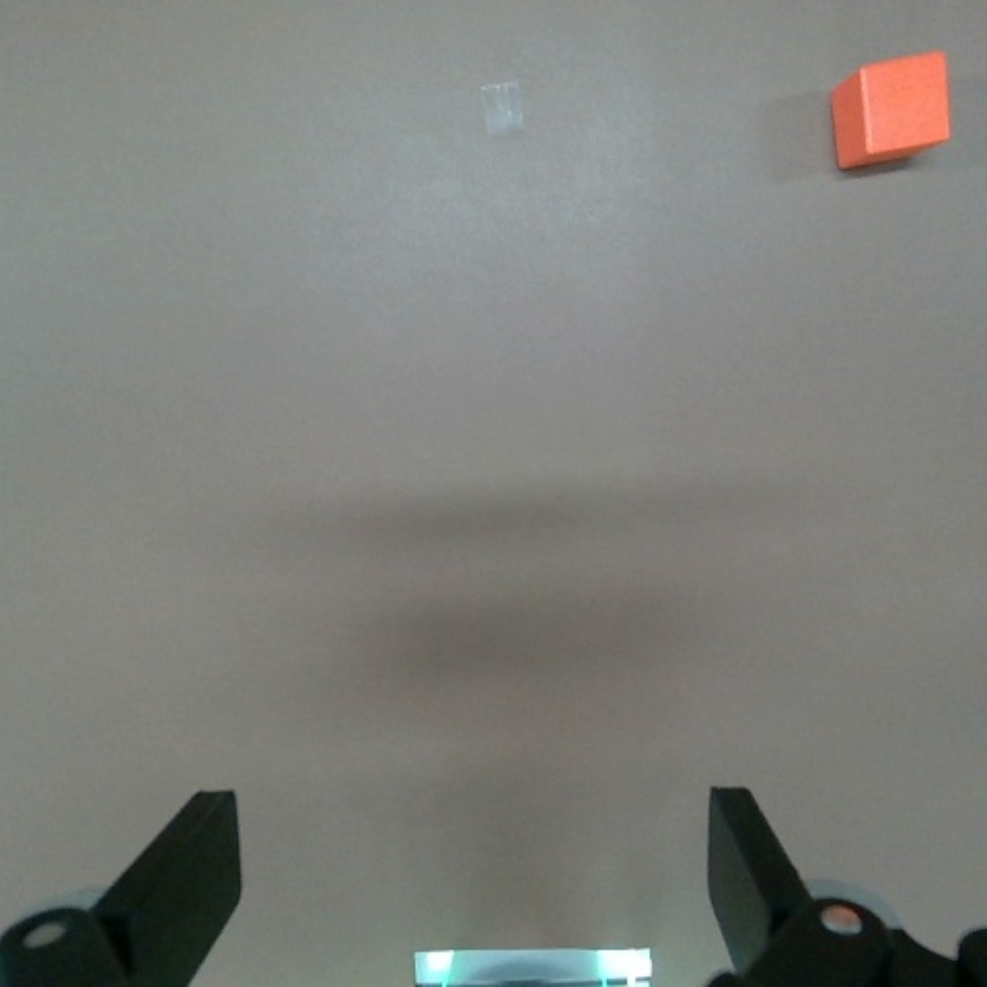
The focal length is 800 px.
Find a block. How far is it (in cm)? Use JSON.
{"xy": [893, 107], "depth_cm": 48.0}
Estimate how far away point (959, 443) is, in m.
0.558
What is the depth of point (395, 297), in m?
0.539
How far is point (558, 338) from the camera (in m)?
0.544
